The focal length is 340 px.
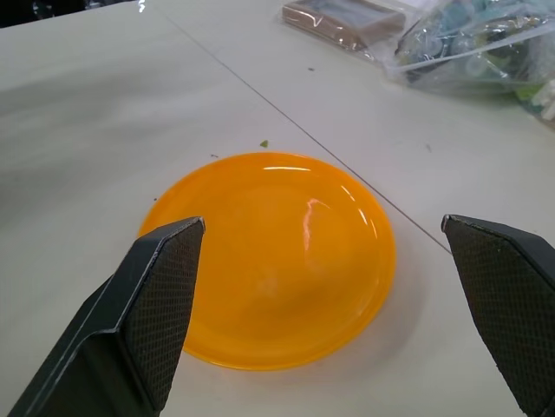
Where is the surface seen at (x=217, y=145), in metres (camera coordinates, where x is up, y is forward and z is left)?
(0.070, 0.380, 0.062)

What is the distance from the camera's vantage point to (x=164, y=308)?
0.072 metres

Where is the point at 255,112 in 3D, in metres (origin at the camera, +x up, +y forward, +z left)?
(0.120, 0.429, 0.022)

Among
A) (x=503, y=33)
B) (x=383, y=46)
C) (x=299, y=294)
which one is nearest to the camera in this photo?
(x=299, y=294)

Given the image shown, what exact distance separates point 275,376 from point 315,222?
0.426 feet

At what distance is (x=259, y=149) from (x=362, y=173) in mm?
113

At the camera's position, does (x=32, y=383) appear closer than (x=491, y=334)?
Yes

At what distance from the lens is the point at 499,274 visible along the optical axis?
7.6 centimetres

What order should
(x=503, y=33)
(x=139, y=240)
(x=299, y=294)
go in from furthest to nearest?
(x=503, y=33) > (x=299, y=294) > (x=139, y=240)

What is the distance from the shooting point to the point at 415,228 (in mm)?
296

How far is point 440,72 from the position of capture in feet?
1.286

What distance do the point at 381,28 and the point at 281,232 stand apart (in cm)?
40.6

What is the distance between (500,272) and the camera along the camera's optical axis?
76 millimetres

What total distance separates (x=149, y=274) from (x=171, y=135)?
35.0 centimetres

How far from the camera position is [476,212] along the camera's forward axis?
1.016 ft

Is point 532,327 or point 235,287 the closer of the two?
point 532,327

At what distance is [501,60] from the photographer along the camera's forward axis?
37.0 centimetres

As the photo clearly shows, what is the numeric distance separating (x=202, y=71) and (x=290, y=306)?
15.26 inches

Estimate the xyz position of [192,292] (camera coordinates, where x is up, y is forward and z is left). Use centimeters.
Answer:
(-2.2, 9.0, 2.1)

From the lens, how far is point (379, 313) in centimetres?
24.1

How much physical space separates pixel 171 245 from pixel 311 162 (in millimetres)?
258

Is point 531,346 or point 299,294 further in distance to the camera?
point 299,294

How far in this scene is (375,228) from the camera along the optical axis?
27.9 cm
